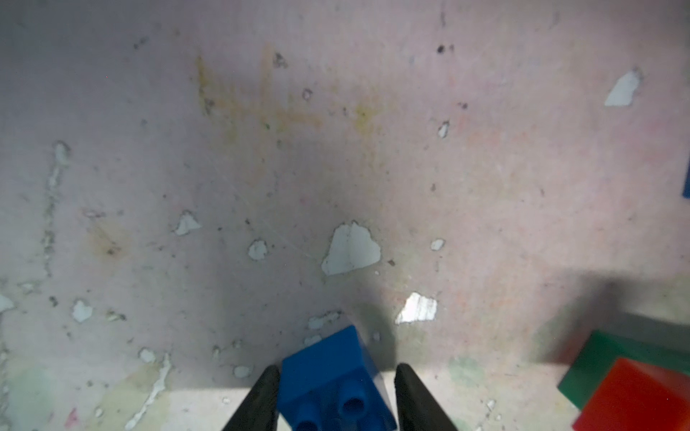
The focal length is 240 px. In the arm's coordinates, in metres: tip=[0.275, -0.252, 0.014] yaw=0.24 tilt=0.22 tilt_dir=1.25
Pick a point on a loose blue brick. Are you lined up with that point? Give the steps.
Loose blue brick: at (324, 381)
Where the gripper would land: (337, 367)
Gap right in the image ~ -0.006 m
Gap up in the image ~ 0.012 m (measured parallel to the ground, though from here the point appears below the landing spot)
Image right, in the arm's axes = (cos(yaw), sin(yaw)) = (cos(0.24), sin(0.24)) = (0.971, 0.238)
Image up, in the arm's axes = (-sin(yaw), cos(yaw)) = (-0.238, 0.971)
Move = gap right * image right + gap up * image up = -0.006 * (0.971, 0.238) + 0.012 * (-0.238, 0.971) = (-0.009, 0.010) m
Target = tip + move = (0.275, -0.252) + (-0.009, 0.010) = (0.266, -0.242) m
Distance to move = sqrt((-0.009)**2 + 0.010**2) = 0.013 m
Lined up (within 0.02 m)? 0.013 < 0.02, so yes
